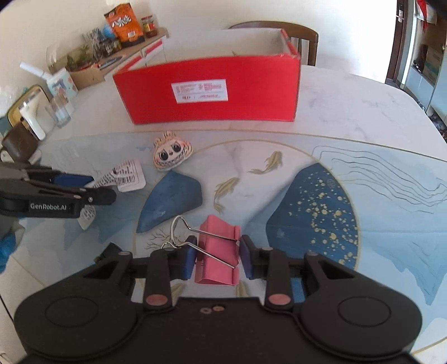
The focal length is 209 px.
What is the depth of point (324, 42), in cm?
77.4
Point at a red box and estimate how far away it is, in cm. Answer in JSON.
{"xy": [209, 92], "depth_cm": 27.1}
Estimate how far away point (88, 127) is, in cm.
39.1
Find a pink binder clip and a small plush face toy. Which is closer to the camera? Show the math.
Pink binder clip: pixel (219, 252), depth ≈ 12.5 cm
Small plush face toy: pixel (172, 154), depth ≈ 25.1 cm
Compare the depths: 12.5 < 25.1
Answer: pink binder clip
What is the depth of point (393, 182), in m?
0.204
